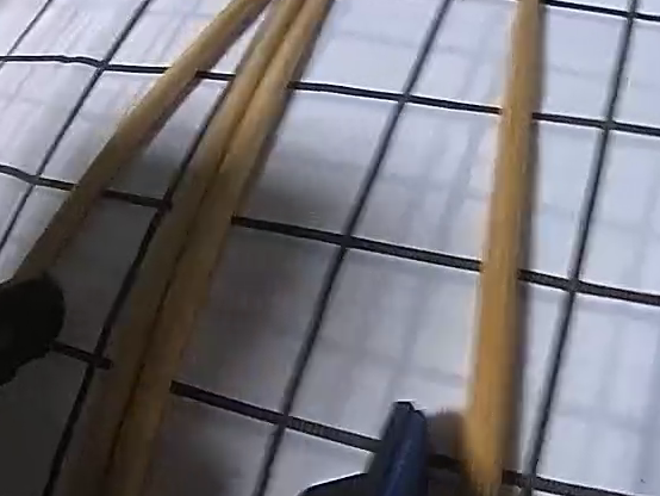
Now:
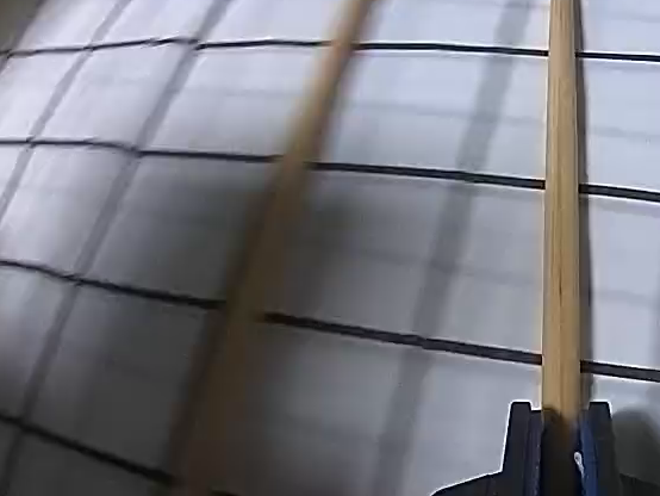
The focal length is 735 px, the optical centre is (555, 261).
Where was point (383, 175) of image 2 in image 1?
[269, 232]
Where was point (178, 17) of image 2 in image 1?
[92, 32]
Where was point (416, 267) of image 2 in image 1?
[292, 337]
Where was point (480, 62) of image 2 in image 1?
[388, 111]
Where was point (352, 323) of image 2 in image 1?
[224, 392]
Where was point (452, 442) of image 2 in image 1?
out of view
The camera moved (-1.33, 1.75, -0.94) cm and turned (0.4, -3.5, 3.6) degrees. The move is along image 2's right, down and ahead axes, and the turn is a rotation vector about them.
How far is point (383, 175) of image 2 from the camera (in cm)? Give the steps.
Match in image 1: (269, 232)
Lens distortion: too large to triangulate
Depth by eye ≈ 16.1 cm
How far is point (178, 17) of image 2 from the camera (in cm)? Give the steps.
Match in image 1: (92, 32)
Lens distortion: too large to triangulate
Depth by eye ≈ 19.9 cm
